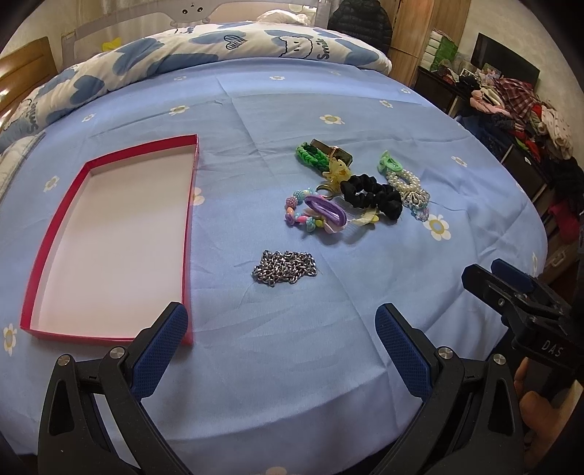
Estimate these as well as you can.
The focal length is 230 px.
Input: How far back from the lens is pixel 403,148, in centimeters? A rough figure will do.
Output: 38 cm
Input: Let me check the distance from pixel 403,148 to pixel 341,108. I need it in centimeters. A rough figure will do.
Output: 18 cm
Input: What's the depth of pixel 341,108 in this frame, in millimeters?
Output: 456 mm
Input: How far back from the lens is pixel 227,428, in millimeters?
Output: 115 mm
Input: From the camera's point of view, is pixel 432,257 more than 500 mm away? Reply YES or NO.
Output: NO
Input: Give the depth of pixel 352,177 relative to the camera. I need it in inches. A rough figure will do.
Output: 10 in
